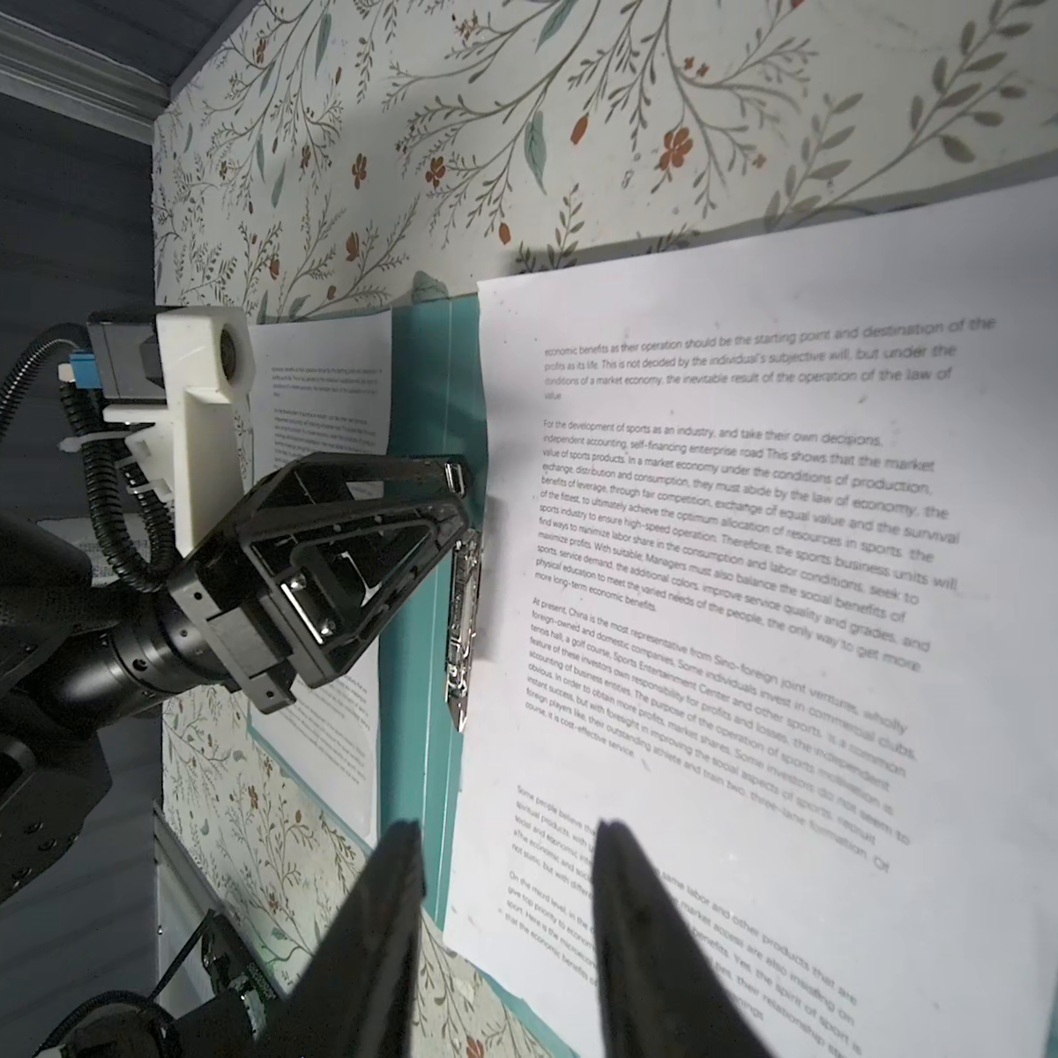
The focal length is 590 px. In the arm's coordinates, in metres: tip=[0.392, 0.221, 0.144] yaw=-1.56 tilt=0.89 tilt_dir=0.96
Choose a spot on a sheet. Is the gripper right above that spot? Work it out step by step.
Sheet: pixel (823, 431)
Where the gripper would land: (790, 687)
Gap right in the image ≈ 0.011 m
Gap up in the image ≈ 0.074 m
Image right, in the arm's axes = (cos(yaw), sin(yaw)) = (cos(-1.56), sin(-1.56)) = (0.011, -1.000)
Image up, in the arm's axes = (-sin(yaw), cos(yaw)) = (1.000, 0.011)
Move = gap right × image right + gap up × image up = 0.011 × (0.011, -1.000) + 0.074 × (1.000, 0.011) = (0.074, -0.010) m
Target = tip + move = (0.392, 0.221) + (0.074, -0.010) = (0.466, 0.211) m
Distance to move = √(0.074² + (-0.010)²) = 0.075 m
Lined up (within 0.02 m)? 0.075 ≥ 0.02, so no
